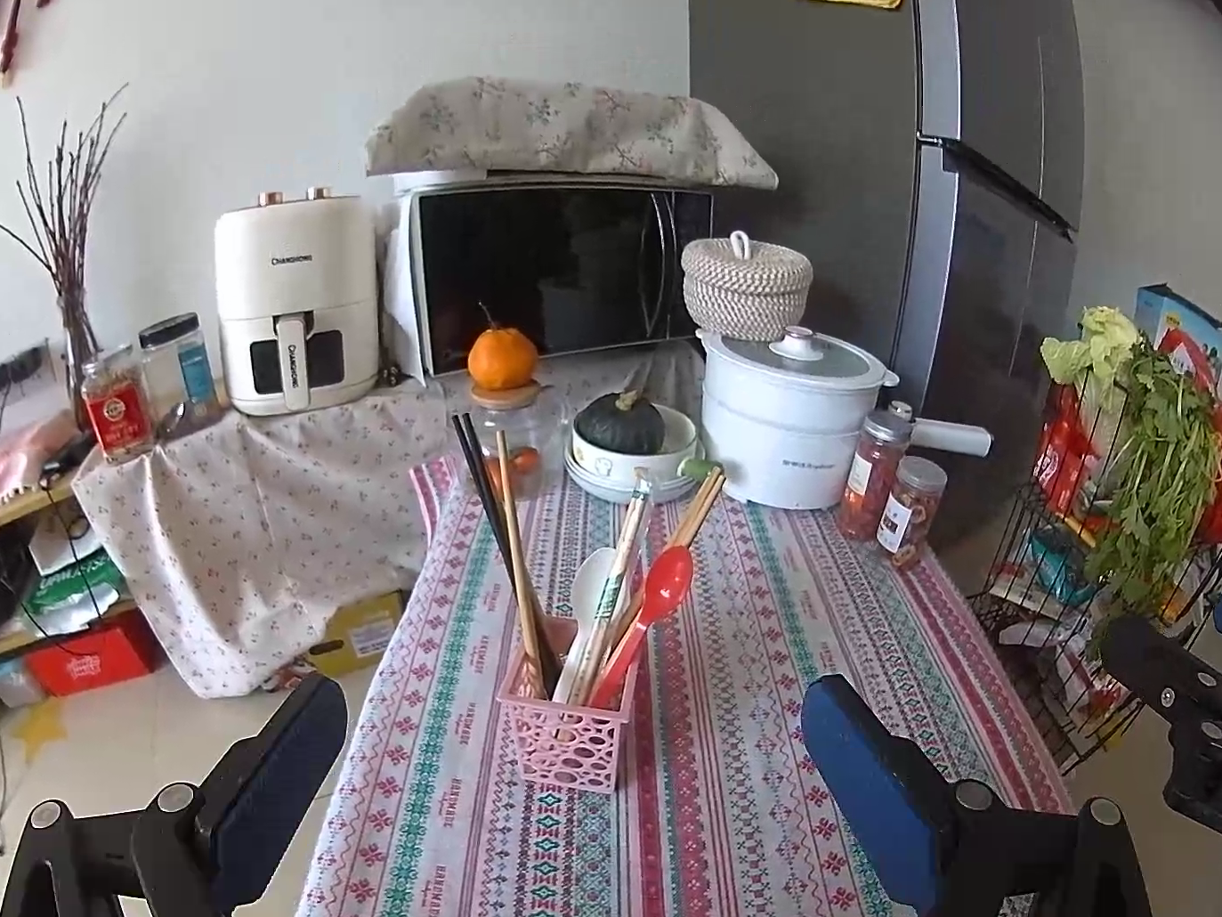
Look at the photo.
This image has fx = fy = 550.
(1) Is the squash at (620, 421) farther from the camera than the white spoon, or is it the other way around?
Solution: The squash.
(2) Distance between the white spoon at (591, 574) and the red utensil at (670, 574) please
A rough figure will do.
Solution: About 6 centimeters.
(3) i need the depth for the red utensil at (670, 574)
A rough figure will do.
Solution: About 31 centimeters.
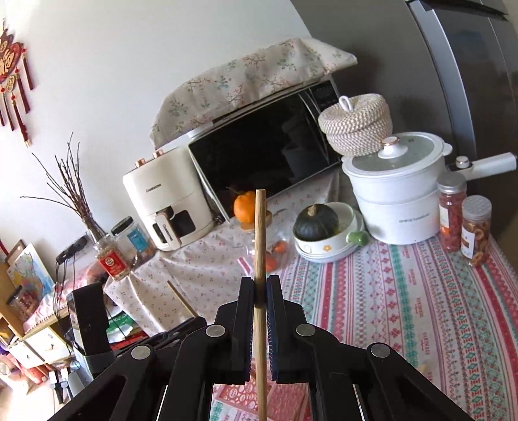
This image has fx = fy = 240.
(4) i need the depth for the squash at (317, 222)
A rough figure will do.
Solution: About 51 centimeters.
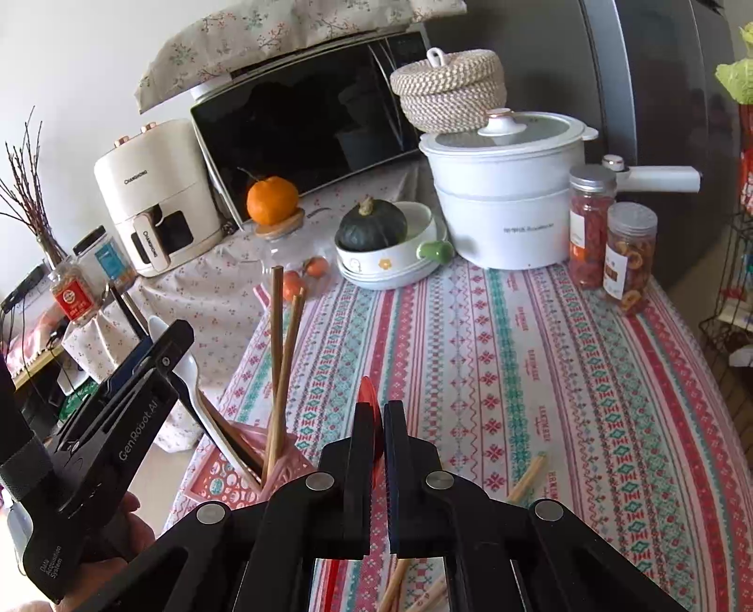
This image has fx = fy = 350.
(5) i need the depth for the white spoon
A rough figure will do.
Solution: About 19 centimeters.
